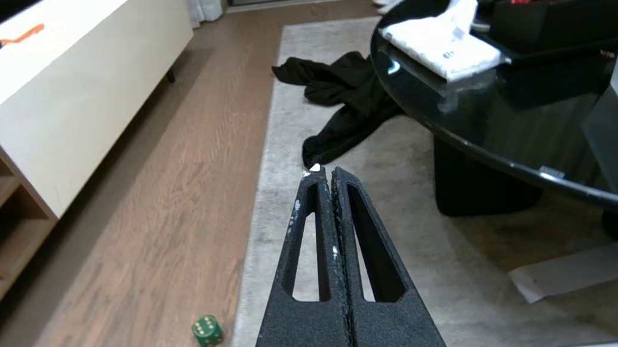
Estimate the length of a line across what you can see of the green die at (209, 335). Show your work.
True size ≈ 6.4 cm
Endpoints: (199, 318), (215, 346)
Size in the image = sqrt((215 - 199)^2 + (346 - 318)^2) = 32 px
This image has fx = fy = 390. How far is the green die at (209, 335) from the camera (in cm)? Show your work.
Distance = focal length * true size / size in the image = 390 * 6.4 / 32 = 78.0 cm
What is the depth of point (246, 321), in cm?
82.0
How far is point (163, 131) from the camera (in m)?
1.409
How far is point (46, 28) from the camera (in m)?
1.064
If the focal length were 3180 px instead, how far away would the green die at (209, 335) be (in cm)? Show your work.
Distance = focal length * true size / size in the image = 3180 * 6.4 / 32 = 636.0 cm
